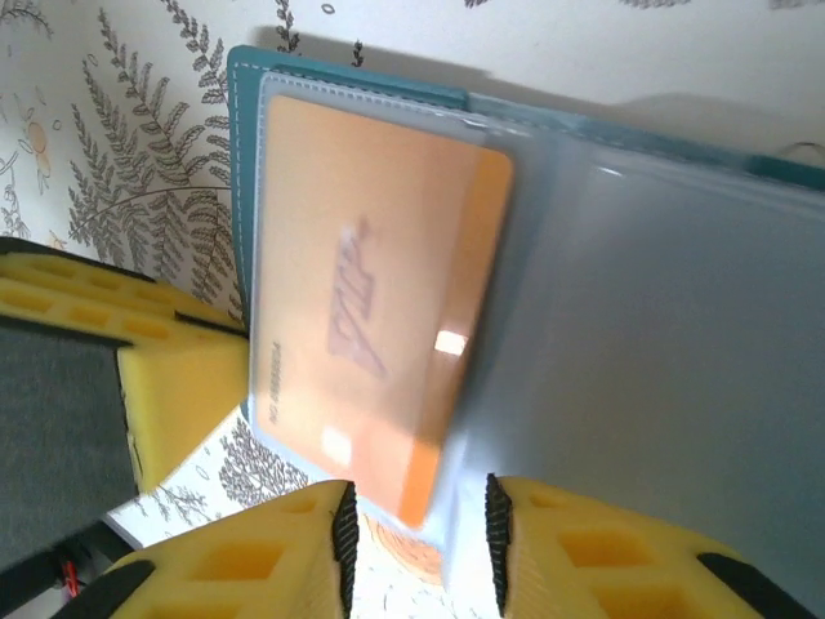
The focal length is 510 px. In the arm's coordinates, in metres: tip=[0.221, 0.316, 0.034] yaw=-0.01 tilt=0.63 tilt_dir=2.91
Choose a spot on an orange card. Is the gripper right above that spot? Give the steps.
Orange card: pixel (374, 284)
Where the gripper would land: (465, 460)
Gap right in the image ≈ -0.017 m
Gap up in the image ≈ 0.037 m
Image right, in the arm's axes = (cos(yaw), sin(yaw)) = (cos(-0.01), sin(-0.01)) = (1.000, -0.010)
Image up, in the arm's axes = (-sin(yaw), cos(yaw)) = (0.010, 1.000)
Move = gap right × image right + gap up × image up = -0.017 × (1.000, -0.010) + 0.037 × (0.010, 1.000) = (-0.017, 0.037) m
New position = tip + move = (0.221, 0.316) + (-0.017, 0.037) = (0.204, 0.353) m
Distance to move = √((-0.017)² + 0.037²) = 0.041 m
Lined up (within 0.02 m)? 0.041 ≥ 0.02, so no
